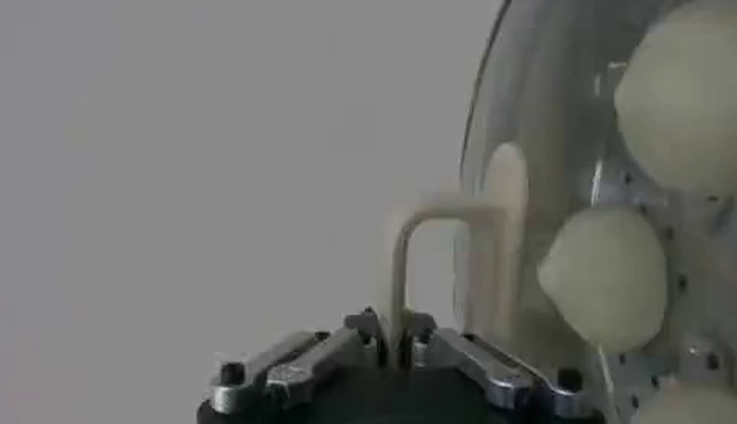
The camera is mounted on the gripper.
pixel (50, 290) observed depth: 491 mm
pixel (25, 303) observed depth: 493 mm
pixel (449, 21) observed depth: 463 mm
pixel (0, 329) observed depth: 497 mm
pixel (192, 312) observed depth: 507 mm
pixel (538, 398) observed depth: 129 mm
